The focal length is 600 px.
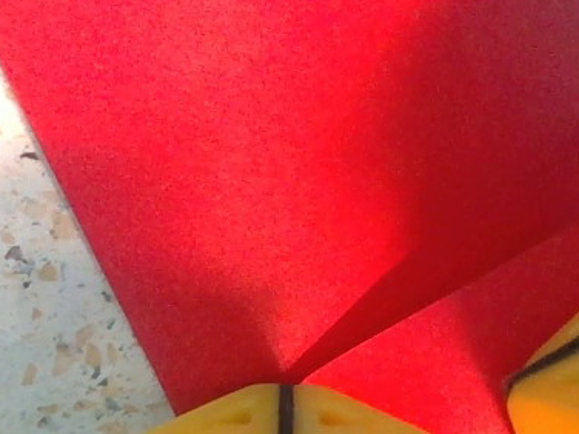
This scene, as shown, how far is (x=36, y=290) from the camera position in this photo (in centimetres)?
8.5

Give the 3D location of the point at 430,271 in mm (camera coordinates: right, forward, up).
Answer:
(24, 102, -9)

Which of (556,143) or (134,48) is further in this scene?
(556,143)

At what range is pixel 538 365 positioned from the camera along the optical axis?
0.09 m

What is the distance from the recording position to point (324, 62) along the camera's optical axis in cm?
9.5

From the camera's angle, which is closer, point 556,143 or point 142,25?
point 142,25

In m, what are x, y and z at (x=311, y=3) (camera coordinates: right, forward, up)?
(0.003, 0.094, 0.034)

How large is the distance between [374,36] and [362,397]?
0.06 metres

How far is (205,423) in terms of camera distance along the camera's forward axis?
0.252 ft

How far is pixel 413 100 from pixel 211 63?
34mm

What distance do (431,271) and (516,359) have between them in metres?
0.02

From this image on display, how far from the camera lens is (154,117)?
0.290ft

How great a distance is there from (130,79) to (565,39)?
77 mm

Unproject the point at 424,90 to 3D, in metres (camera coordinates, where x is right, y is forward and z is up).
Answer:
(0.022, 0.100, 0.021)

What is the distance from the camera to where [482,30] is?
0.10m

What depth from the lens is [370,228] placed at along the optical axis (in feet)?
0.32

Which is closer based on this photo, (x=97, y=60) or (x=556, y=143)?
(x=97, y=60)

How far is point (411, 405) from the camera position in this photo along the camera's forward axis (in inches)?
3.98

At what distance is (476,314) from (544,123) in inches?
1.42

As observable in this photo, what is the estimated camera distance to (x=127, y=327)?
0.294 ft

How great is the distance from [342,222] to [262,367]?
0.086ft
